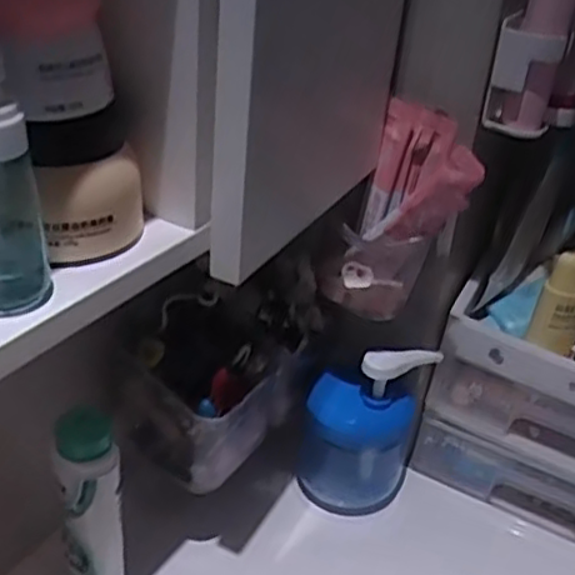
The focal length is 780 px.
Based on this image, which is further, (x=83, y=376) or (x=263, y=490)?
(x=263, y=490)

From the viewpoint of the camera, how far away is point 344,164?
1.903 feet

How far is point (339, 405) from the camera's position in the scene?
62.0 centimetres

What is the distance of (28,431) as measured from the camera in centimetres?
58.4

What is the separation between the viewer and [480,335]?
627 mm

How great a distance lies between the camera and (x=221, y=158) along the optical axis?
0.396 metres

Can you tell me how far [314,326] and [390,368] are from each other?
83 millimetres

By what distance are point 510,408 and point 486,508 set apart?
0.097m

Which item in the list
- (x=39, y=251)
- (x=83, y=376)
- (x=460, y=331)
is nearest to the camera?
(x=39, y=251)

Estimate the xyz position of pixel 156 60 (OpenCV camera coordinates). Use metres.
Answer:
(-0.064, -0.111, 0.393)

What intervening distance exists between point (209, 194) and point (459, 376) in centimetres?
33.1

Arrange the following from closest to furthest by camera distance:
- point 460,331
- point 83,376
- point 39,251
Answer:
1. point 39,251
2. point 83,376
3. point 460,331

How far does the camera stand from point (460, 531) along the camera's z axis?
0.660m

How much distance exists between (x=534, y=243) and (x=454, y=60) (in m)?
0.252

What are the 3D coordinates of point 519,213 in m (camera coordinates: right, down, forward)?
(0.197, -0.063, 0.665)

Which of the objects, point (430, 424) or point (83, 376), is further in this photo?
point (430, 424)

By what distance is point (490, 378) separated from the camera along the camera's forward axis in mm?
642

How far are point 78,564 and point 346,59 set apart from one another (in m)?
0.385

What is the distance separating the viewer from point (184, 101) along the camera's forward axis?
1.292 feet

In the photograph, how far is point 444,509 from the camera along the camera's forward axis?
2.202 feet

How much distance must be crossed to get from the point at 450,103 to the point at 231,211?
0.771 ft

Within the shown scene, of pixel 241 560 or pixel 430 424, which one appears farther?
pixel 430 424

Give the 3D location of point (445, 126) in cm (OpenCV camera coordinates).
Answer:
(10.8, -10.9, 53.7)
